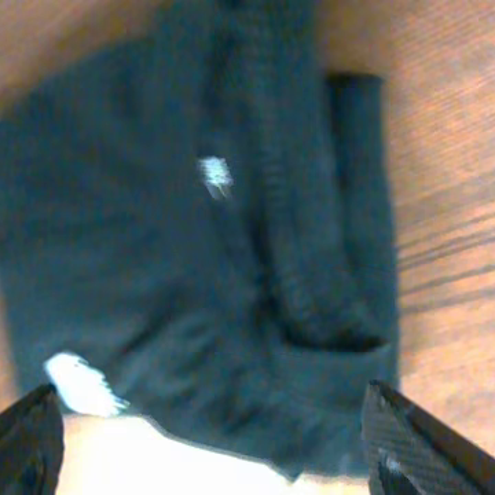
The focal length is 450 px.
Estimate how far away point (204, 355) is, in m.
0.18
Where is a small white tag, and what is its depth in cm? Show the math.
Pixel: (79, 380)
Edges: (54, 356), (107, 415)
Span in pixels = sqrt((107 - 54)**2 + (415 - 356)**2) = 79 px
Actual span ~ 3.6 cm
Depth = focal length * actual span / span in pixels = 450 * 3.6 / 79 = 20.5 cm
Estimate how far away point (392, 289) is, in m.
0.16
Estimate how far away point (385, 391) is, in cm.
8.6
